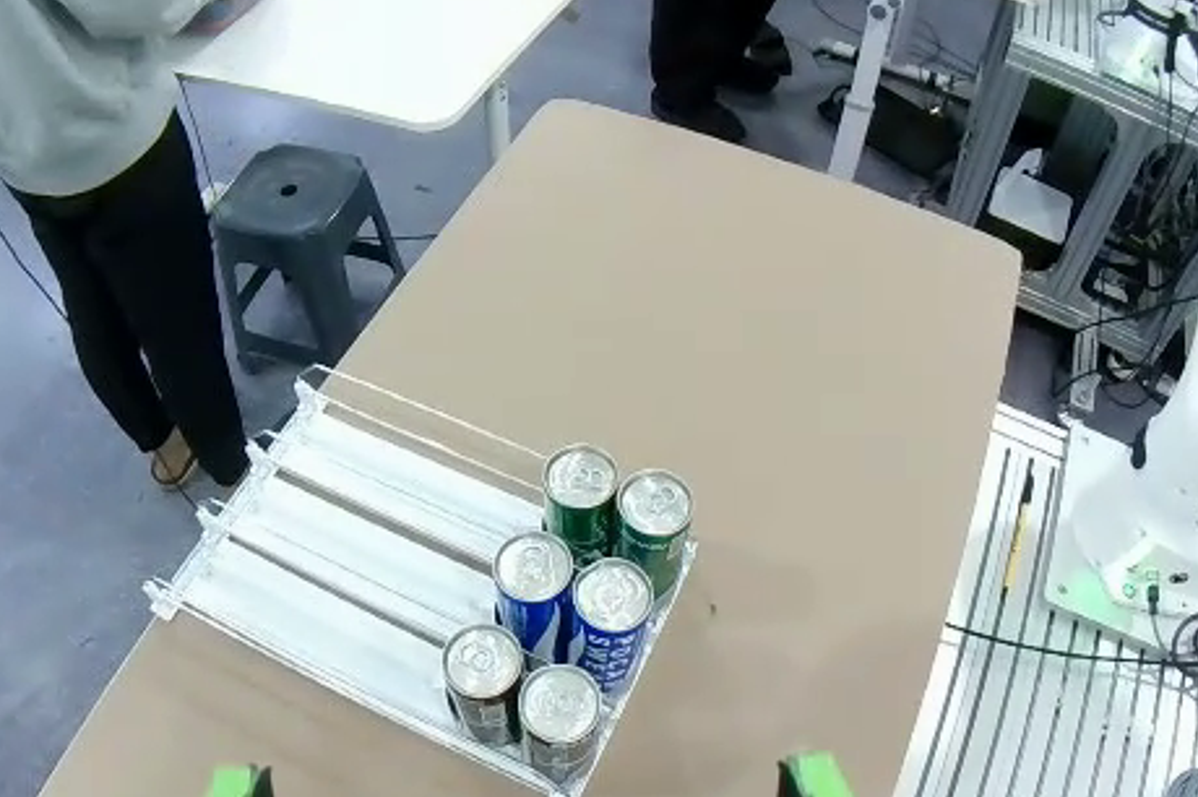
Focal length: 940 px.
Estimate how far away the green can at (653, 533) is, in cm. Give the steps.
Real span ≈ 4.5 cm
Edges: (621, 533), (688, 533)
Apparent span = 688 - 621 = 67 px
Distance = focal length * real span / apparent span = 940 * 4.5 / 67 = 63.1 cm
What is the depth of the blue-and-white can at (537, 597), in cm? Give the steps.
Real span ≈ 4.5 cm
Edges: (498, 597), (569, 597)
Apparent span = 569 - 498 = 71 px
Distance = focal length * real span / apparent span = 940 * 4.5 / 71 = 59.6 cm
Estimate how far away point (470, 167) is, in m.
2.414
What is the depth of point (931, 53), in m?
2.804
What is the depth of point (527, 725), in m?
0.565
